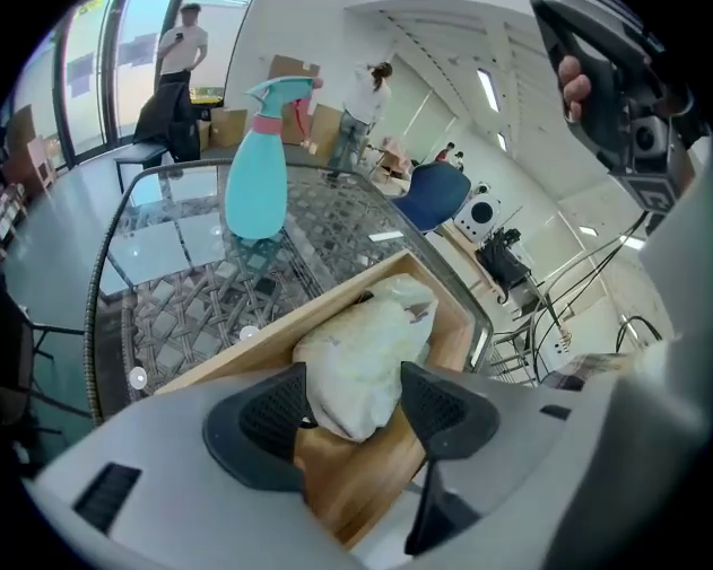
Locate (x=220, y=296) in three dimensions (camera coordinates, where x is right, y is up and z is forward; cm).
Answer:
(-15.6, -1.4, 16.6)

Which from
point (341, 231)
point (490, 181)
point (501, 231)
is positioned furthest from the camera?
point (490, 181)

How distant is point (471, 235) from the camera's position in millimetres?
1364

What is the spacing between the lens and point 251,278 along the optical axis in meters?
0.20

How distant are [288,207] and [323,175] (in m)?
0.20

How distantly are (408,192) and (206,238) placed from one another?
1338 millimetres

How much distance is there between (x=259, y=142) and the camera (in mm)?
130

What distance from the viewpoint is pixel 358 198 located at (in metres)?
0.43

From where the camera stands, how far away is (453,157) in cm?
378.0

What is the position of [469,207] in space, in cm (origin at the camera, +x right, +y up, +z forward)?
(99.4, 68.3, 125.7)

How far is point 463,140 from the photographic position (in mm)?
3767

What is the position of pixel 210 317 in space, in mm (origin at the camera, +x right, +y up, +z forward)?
(-157, -36, 149)

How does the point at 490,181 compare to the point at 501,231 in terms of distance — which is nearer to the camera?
the point at 501,231

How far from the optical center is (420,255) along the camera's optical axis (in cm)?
39.7

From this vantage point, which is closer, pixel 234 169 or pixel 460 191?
pixel 234 169

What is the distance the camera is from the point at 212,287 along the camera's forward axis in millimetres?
165

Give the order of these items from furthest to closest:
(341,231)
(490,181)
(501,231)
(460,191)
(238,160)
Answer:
(490,181), (501,231), (460,191), (341,231), (238,160)

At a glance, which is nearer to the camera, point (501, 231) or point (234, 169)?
point (234, 169)

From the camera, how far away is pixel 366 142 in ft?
8.70

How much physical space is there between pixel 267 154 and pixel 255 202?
58mm

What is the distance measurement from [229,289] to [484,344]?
46.8 centimetres

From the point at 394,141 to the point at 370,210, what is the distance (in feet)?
11.22

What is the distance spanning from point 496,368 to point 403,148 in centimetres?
395.8
